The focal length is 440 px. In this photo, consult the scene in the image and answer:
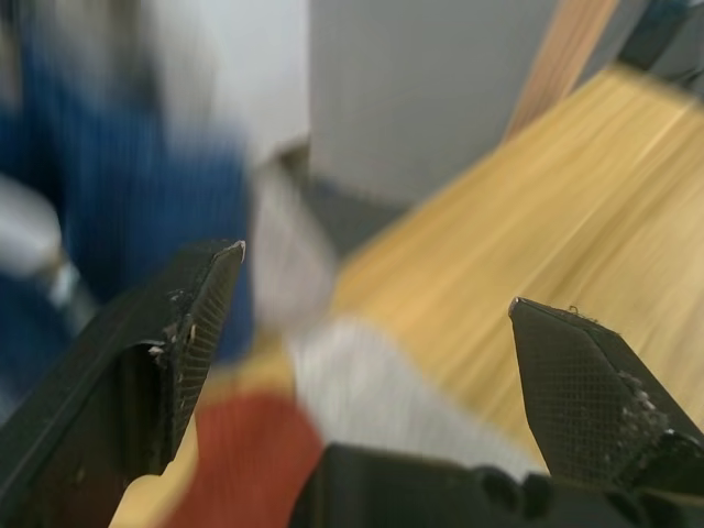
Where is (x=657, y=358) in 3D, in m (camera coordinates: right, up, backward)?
(0.178, -0.055, -0.249)

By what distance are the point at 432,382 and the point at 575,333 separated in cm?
18.2

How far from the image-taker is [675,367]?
0.798 feet

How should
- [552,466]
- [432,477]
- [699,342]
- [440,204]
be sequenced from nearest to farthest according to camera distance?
[432,477] < [552,466] < [699,342] < [440,204]

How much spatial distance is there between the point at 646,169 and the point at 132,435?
1.335 feet

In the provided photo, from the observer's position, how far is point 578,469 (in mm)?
76

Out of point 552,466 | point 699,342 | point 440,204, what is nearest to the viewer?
point 552,466

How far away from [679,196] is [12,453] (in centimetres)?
40.6

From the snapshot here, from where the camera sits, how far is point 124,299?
0.069m

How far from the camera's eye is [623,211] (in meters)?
0.324

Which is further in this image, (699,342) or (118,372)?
(699,342)

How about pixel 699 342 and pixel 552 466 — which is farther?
pixel 699 342

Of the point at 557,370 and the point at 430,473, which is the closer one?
the point at 430,473

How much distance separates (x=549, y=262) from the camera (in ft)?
0.995

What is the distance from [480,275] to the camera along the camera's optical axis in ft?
0.995

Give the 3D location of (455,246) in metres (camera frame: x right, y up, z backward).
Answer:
(0.077, 0.013, -0.323)

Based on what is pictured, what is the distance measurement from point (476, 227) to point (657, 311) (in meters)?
0.129

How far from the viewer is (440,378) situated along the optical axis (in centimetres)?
25.8

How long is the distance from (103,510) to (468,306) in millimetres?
253

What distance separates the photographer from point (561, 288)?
28.8 cm

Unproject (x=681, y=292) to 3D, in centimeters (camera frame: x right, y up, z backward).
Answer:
(21.0, -1.8, -27.2)

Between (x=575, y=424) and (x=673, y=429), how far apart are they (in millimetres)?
19

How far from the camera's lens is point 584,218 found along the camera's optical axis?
1.067 feet
